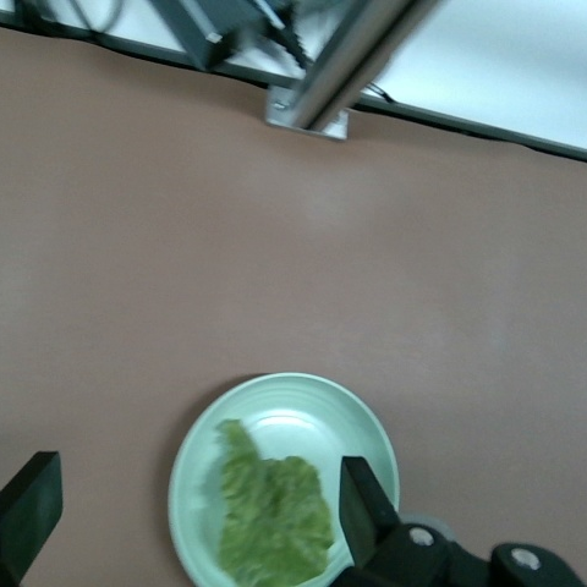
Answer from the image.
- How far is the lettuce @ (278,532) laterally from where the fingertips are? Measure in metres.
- 0.048m right.
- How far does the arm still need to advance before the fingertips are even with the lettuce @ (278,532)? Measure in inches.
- 8.2in.
